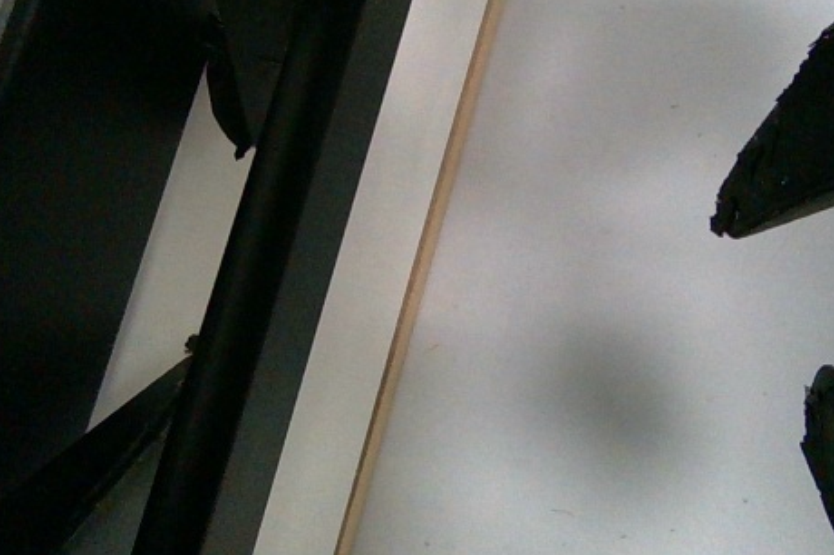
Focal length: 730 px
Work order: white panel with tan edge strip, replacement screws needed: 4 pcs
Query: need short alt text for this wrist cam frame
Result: Black bar beside a white panel with a tan edge
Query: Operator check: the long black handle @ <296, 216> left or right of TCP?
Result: Left
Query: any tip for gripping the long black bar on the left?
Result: Close the jaws across its narrow width
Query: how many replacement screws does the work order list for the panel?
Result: 4 pcs
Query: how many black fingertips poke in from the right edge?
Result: Two black fingertips come in from the right edge.
